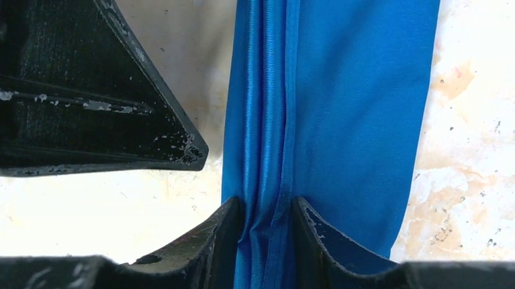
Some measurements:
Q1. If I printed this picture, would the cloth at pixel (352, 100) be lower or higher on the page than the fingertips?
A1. higher

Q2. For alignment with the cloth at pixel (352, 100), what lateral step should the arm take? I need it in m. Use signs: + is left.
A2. -0.043

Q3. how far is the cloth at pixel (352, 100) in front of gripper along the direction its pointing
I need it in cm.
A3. 3.5

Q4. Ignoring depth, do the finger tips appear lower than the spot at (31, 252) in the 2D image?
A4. no

